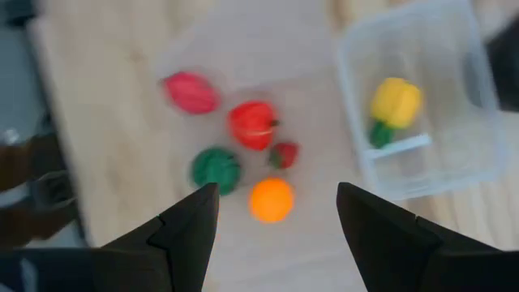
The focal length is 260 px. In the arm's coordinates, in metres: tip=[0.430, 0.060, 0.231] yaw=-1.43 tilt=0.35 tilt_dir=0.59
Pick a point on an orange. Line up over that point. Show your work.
Orange: at (272, 199)
Spot straight below the gripper: (293, 154)
Offset right in the image ≈ -0.025 m
Offset up in the image ≈ -0.052 m
Image right, in the arm's axes = (cos(yaw), sin(yaw)) = (cos(-1.43), sin(-1.43)) = (0.140, -0.990)
Image up, in the arm's axes = (-sin(yaw), cos(yaw)) = (0.990, 0.140)
Move = offset right · image right + offset up · image up = -0.025 · (0.140, -0.990) + (-0.052) · (0.990, 0.140) = (-0.055, 0.017) m
New position = tip + move = (0.430, 0.060) + (-0.055, 0.017) = (0.375, 0.077) m
Length of the move = √((-0.055)² + 0.017²) = 0.058 m
Lined up before moving (within 0.02 m)? 0.058 ≥ 0.02, so no
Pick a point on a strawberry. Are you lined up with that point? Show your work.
Strawberry: at (283, 154)
Spot straight below the gripper: (293, 154)
Offset right in the image ≈ -0.012 m
Offset up in the image ≈ 0.001 m
Image right, in the arm's axes = (cos(yaw), sin(yaw)) = (cos(-1.43), sin(-1.43)) = (0.140, -0.990)
Image up, in the arm's axes = (-sin(yaw), cos(yaw)) = (0.990, 0.140)
Move = offset right · image right + offset up · image up = -0.012 · (0.140, -0.990) + 0.001 · (0.990, 0.140) = (-0.001, 0.012) m
New position = tip + move = (0.430, 0.060) + (-0.001, 0.012) = (0.429, 0.072) m
Length of the move = √((-0.001)² + 0.012²) = 0.012 m
Lined up (within 0.02 m)? 0.012 < 0.02, so yes
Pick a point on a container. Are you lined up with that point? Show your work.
Container: at (454, 165)
Spot straight below the gripper: (293, 154)
Offset right in the image ≈ 0.196 m
Offset up in the image ≈ -0.013 m
Image right, in the arm's axes = (cos(yaw), sin(yaw)) = (cos(-1.43), sin(-1.43)) = (0.140, -0.990)
Image up, in the arm's axes = (-sin(yaw), cos(yaw)) = (0.990, 0.140)
Move = offset right · image right + offset up · image up = 0.196 · (0.140, -0.990) + (-0.013) · (0.990, 0.140) = (0.015, -0.196) m
New position = tip + move = (0.430, 0.060) + (0.015, -0.196) = (0.445, -0.136) m
Length of the move = √(0.015² + (-0.196)²) = 0.197 m
Lined up (within 0.02 m)? 0.197 ≥ 0.02, so no
